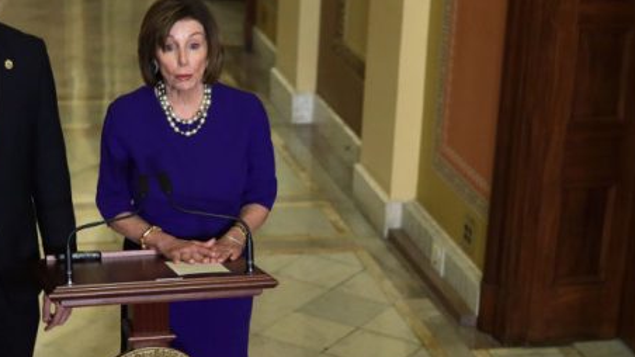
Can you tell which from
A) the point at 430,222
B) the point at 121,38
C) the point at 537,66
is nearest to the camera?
the point at 537,66

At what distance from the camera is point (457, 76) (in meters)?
6.77

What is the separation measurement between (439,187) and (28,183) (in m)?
3.32

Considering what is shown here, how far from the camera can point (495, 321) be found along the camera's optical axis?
6.23m

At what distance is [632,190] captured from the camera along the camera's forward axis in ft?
19.9

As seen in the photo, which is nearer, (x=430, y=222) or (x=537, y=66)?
(x=537, y=66)

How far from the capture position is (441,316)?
21.2 feet

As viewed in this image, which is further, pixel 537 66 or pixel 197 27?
pixel 537 66

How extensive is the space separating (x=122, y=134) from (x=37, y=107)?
252 mm

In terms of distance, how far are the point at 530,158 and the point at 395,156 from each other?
1.47 meters

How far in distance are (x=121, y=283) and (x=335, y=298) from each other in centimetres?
333

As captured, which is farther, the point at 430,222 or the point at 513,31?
the point at 430,222

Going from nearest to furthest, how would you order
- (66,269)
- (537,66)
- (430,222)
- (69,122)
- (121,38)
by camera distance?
(66,269), (537,66), (430,222), (69,122), (121,38)

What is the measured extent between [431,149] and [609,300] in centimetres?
130

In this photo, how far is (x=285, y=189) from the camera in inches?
320

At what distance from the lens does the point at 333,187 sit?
26.9ft

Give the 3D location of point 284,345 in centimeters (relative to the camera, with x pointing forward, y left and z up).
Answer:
(612, 14, -70)

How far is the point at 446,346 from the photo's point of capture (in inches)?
243

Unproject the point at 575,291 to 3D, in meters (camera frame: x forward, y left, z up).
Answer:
(6.19, -1.09, -0.48)

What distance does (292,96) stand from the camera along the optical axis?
9.51 meters

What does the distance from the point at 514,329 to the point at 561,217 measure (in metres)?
0.52

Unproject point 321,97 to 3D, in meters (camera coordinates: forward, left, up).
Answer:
(9.44, -0.02, 0.52)

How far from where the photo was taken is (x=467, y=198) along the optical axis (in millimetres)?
6628
